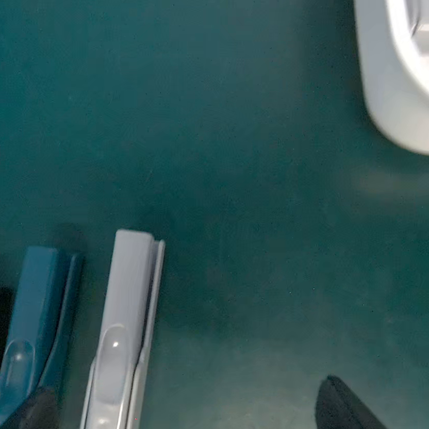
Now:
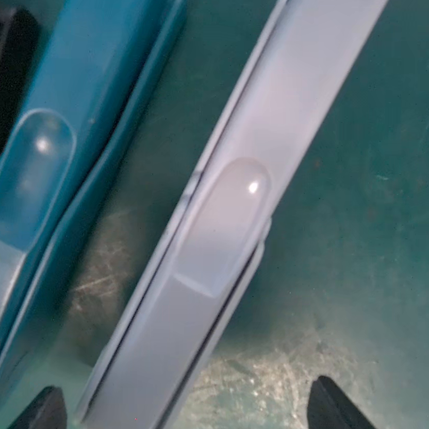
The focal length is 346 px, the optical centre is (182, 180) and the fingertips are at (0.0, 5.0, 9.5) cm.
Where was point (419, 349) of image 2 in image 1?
[270, 393]
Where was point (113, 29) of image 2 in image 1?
[41, 290]
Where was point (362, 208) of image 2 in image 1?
[205, 321]
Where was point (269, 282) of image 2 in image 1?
[169, 388]
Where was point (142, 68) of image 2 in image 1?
[63, 297]
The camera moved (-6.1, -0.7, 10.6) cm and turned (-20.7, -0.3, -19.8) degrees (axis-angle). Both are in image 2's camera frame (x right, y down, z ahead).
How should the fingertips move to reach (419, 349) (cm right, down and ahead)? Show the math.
Match in image 1: (270, 393)
Lens distortion: small
Corrected for the turn = (270, 393) rotated by (20.7, 0.3, 19.8) degrees = (212, 263)
Disparity in x = 212 - 419 = -207 px
Pixels from centre = 212 - 182 = 30 px
Depth = (focal length * move right - pixels from centre * move ahead) / disparity = (346 * (-6.1) - 30 * 10.6) / (-207) = (-2110.6 - 318) / (-207) = -2428.6 / (-207) = 11.7 cm
Right of the camera ≈ 8.1 cm
Down from the camera ≈ 5.4 cm
From the fingertips = (right, down, depth) - fingertips = (8.1, 5.4, 11.7) - (0.0, 5.0, 9.5) = (8.1, 0.4, 2.2) cm
Is that point where the fingertips would close? no
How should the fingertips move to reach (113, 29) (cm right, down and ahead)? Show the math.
Match in image 1: (41, 290)
Lens distortion: small, but non-square pixels can throw off triangulation
Depth ≈ 8.6 cm
Right of the camera ≈ -1.7 cm
Down from the camera ≈ -3.5 cm
From the fingertips = (right, down, depth) - fingertips = (-1.7, -3.5, 8.6) - (0.0, 5.0, 9.5) = (-1.7, -8.5, -0.9) cm
Is that point where the fingertips would close? no
